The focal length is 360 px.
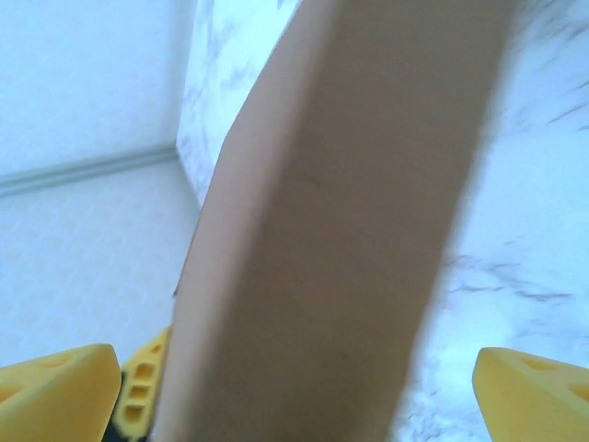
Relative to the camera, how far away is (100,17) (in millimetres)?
504

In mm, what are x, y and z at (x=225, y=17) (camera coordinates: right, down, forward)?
(-88, -261, 456)

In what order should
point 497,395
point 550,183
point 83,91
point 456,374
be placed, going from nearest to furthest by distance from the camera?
point 497,395, point 550,183, point 456,374, point 83,91

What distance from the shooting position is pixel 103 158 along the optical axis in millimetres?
830

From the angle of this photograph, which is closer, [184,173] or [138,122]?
[138,122]

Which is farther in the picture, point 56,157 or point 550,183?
point 56,157

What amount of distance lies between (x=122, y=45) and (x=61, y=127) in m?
0.223

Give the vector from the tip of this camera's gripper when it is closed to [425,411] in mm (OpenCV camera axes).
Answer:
(127, 146, 256)

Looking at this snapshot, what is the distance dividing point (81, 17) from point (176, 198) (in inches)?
17.97

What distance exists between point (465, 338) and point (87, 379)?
272mm

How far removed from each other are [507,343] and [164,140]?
0.835 metres

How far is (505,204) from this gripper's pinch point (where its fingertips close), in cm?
18.8

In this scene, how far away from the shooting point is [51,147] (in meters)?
0.714

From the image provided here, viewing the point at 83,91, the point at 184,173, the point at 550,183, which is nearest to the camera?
the point at 550,183

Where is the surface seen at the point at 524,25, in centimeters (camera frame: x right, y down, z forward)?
(11.8, -10.2, 18.4)

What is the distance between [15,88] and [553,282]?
2.337 ft

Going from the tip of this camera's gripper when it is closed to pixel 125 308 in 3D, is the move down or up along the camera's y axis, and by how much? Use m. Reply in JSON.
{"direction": "down", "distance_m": 0.143}

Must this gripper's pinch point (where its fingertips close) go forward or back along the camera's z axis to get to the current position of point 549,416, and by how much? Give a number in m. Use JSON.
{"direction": "back", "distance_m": 0.026}

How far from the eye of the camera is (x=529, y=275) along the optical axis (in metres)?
0.221

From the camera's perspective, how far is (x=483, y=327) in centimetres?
26.2

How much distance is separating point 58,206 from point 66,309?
22.6 cm

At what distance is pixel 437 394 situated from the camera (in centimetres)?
32.6

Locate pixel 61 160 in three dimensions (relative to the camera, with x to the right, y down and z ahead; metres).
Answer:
(-0.498, -0.135, 0.768)

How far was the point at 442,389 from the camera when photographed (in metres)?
0.319

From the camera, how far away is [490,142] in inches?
8.53

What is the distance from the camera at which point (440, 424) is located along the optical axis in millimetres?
336

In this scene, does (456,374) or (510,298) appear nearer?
(510,298)
